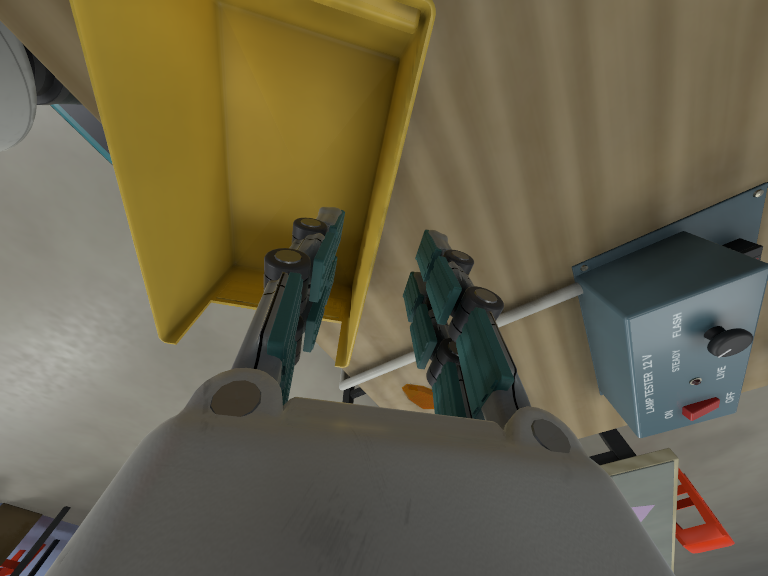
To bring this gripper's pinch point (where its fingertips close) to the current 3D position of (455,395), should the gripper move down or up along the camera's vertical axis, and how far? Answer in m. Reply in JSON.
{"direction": "down", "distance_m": 0.046}

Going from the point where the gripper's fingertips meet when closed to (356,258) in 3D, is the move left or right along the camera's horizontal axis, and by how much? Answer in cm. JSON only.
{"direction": "left", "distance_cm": 2.7}

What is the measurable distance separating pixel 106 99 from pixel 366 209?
0.19m

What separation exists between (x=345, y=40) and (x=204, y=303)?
0.825 ft

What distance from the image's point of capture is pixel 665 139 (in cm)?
26.1

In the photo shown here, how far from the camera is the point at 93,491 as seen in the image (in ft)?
7.25

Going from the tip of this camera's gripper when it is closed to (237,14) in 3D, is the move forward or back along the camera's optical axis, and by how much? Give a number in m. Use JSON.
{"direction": "forward", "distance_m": 0.055}

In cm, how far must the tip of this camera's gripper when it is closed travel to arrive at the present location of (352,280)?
18.5

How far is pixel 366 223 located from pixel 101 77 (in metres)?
0.19

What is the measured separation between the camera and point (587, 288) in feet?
1.05

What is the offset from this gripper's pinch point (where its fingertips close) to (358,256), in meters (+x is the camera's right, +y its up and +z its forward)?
(-0.025, 0.028, 0.163)

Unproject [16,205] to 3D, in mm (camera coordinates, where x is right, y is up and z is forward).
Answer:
(-1333, 299, 998)

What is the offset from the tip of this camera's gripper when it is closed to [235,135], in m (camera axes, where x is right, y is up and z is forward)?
(-0.129, 0.129, 0.097)

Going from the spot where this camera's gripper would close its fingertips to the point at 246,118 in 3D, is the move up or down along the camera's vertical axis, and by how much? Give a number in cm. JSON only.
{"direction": "up", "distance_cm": 14.0}

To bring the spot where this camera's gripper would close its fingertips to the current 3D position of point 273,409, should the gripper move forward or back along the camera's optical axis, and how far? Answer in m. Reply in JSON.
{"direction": "back", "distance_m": 0.101}

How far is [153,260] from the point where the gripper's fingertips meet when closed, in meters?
0.16

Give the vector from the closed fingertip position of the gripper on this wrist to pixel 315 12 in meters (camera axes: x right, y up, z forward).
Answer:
(-0.038, 0.160, 0.019)

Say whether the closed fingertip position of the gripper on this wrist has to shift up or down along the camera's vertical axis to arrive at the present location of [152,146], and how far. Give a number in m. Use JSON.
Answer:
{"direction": "up", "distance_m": 0.079}

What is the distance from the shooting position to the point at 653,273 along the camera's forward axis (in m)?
0.29

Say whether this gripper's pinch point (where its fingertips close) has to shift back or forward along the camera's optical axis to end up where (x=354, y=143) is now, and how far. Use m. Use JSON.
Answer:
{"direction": "forward", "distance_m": 0.104}
